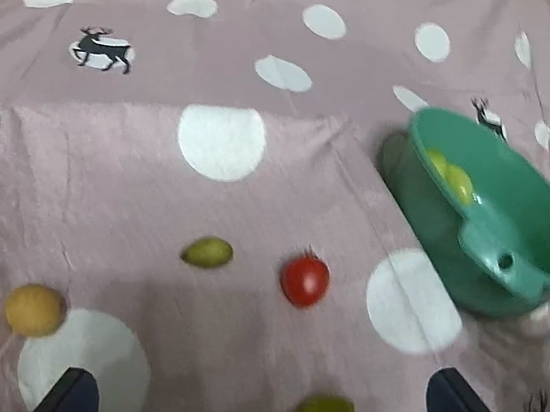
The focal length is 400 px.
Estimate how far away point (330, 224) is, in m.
0.278
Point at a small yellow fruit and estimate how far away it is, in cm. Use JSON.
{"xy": [32, 307], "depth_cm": 16.6}
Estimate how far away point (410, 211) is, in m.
0.278
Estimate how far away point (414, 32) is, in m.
0.568
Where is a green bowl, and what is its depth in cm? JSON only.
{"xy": [505, 252], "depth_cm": 21.7}
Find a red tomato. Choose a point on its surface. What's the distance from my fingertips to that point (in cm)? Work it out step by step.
Where the fingertips would meet: at (266, 362), depth ≈ 13.1 cm
Red tomato: at (303, 276), depth ≈ 23.2 cm
Forward = object depth - fingertip depth = 23.2 - 13.1 = 10.1 cm
Right of the fingertips ≈ 2.1 cm
Down from the fingertips ≈ -2.5 cm
Total distance = √(forward² + right² + down²) = √(10.1² + 2.1² + (-2.5)²) = 10.6 cm
